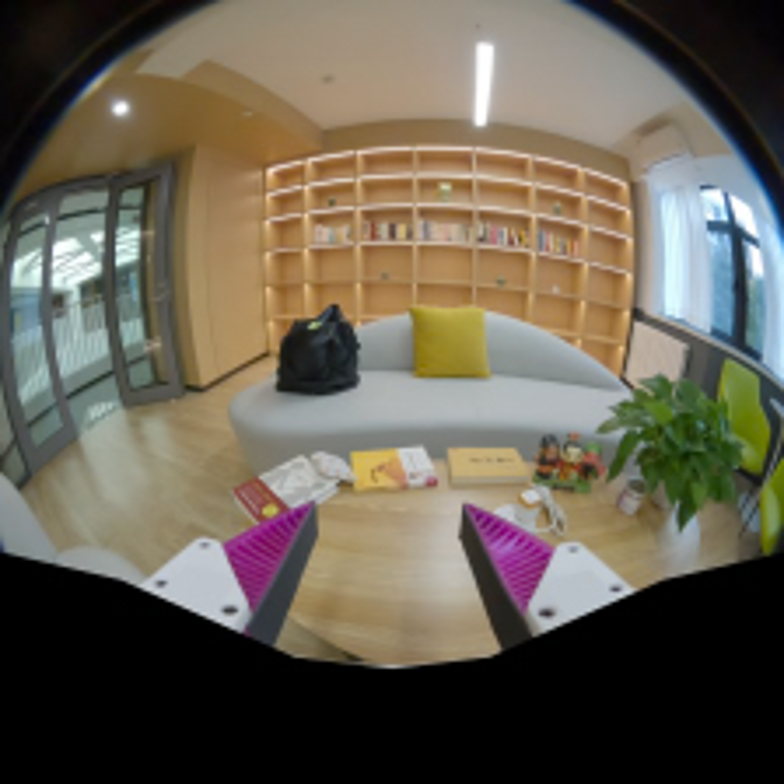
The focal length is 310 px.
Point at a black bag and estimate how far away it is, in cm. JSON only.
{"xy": [320, 351], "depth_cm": 122.3}
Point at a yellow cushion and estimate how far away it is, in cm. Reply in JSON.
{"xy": [449, 341], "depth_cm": 151.1}
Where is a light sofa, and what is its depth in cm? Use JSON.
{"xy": [421, 393], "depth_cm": 134.5}
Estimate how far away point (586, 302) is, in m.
2.44
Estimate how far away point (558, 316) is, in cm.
272.3
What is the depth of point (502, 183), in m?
2.22
